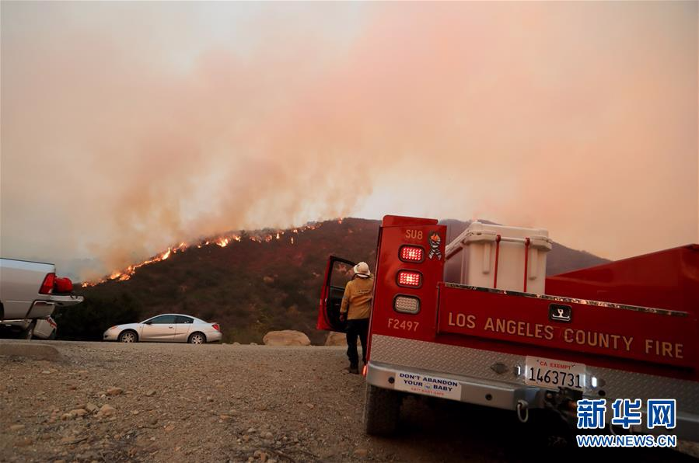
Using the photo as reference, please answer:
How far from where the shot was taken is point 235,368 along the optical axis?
23.5ft

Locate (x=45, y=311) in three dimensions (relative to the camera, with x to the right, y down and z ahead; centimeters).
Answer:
(-477, 125, 744)

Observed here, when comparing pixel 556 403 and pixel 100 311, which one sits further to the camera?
pixel 100 311

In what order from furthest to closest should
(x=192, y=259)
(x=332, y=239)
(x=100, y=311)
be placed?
(x=332, y=239)
(x=192, y=259)
(x=100, y=311)

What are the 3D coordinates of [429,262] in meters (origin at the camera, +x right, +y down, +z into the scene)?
(0.67, 0.26, 3.94)

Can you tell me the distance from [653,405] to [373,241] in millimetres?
68380

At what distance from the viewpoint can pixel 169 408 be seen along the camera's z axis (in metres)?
4.74

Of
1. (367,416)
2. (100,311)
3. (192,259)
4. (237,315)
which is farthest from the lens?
(192,259)

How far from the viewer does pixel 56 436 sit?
3814mm

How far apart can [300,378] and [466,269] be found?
342 cm

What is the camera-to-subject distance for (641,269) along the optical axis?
165 inches

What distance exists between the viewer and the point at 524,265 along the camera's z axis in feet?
13.6

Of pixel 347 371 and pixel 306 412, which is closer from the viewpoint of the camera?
pixel 306 412

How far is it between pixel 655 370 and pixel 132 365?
6.31 metres

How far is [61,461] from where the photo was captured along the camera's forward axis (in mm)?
3379

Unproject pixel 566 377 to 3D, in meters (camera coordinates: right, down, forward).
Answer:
(1.66, 1.11, 3.62)

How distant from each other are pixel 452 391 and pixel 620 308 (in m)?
1.43

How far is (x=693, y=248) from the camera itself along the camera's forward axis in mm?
3730

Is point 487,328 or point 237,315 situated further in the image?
point 237,315

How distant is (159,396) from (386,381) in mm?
2846

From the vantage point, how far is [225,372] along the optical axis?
22.2ft

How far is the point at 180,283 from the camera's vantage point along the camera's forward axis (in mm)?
47594

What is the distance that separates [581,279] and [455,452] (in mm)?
2249
